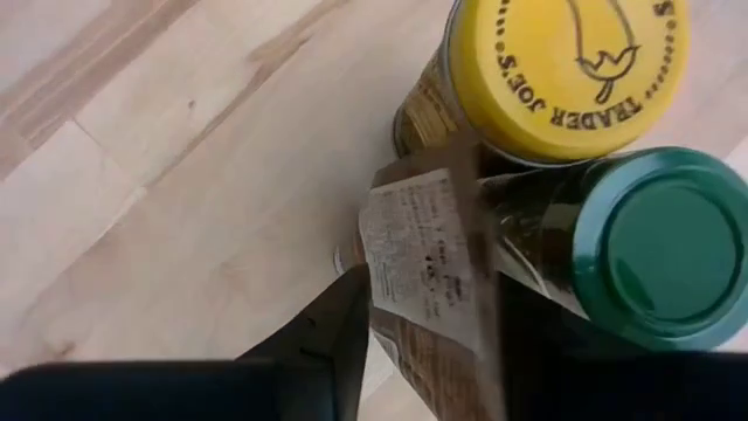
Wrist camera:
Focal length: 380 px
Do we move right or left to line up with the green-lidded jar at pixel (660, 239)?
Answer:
Right.
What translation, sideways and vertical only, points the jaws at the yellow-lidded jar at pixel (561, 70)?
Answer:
Right: 3 centimetres, up: 6 centimetres.
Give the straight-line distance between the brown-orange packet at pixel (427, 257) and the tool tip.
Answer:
Around 2 centimetres.
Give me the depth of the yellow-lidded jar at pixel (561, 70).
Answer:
Around 8 centimetres.
